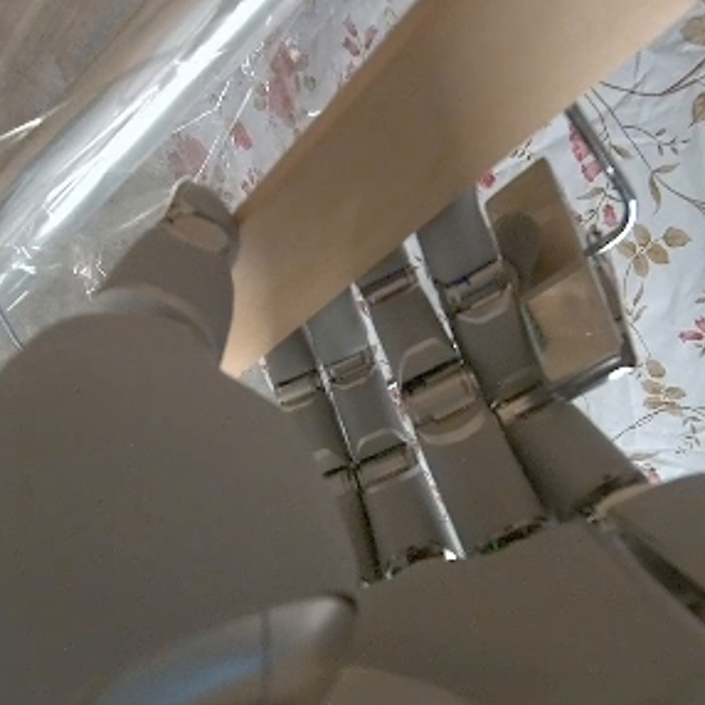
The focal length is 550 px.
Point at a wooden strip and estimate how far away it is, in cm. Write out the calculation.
Location: (430, 146)
Edges: (371, 58), (474, 184)
Apparent size = √((474 - 371)² + (184 - 58)²) = 163 px
Real size ≈ 3.0 cm
Depth = focal length × real size / apparent size = 550 × 3.0 / 163 = 10.1 cm
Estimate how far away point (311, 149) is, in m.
0.107
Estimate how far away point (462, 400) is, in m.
0.117
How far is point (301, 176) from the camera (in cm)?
11.0
